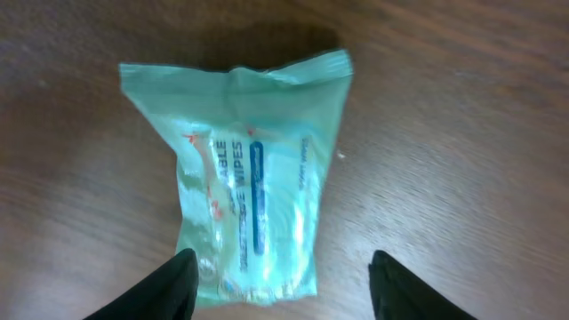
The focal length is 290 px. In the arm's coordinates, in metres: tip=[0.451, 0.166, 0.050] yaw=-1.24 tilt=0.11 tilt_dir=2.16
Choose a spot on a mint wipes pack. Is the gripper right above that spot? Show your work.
Mint wipes pack: at (245, 121)
Going straight down, the gripper lands at: (294, 179)
Gap right in the image: about -0.016 m
Gap up in the image: about 0.040 m
Image right, in the arm's axes = (cos(yaw), sin(yaw)) = (cos(-1.24), sin(-1.24)) = (0.325, -0.946)
Image up, in the arm's axes = (-sin(yaw), cos(yaw)) = (0.946, 0.325)
Move = gap right * image right + gap up * image up = -0.016 * (0.325, -0.946) + 0.040 * (0.946, 0.325) = (0.033, 0.028) m
New position = tip + move = (0.451, 0.166) + (0.033, 0.028) = (0.484, 0.194) m
Distance to move = sqrt(0.033^2 + 0.028^2) = 0.043 m
Lined up (within 0.02 m)? 0.043 >= 0.02, so no
